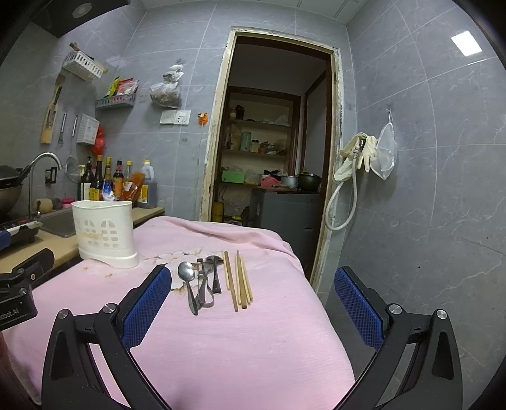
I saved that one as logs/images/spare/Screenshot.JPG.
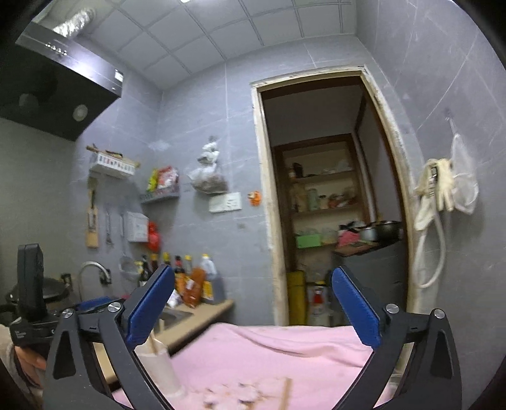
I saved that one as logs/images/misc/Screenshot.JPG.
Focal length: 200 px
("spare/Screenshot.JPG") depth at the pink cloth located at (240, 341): 20.0 cm
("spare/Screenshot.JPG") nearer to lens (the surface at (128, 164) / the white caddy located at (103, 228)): the white caddy located at (103, 228)
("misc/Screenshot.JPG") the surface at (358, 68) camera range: 80.7 cm
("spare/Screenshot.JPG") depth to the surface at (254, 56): 151.0 cm
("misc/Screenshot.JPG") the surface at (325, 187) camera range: 211.3 cm
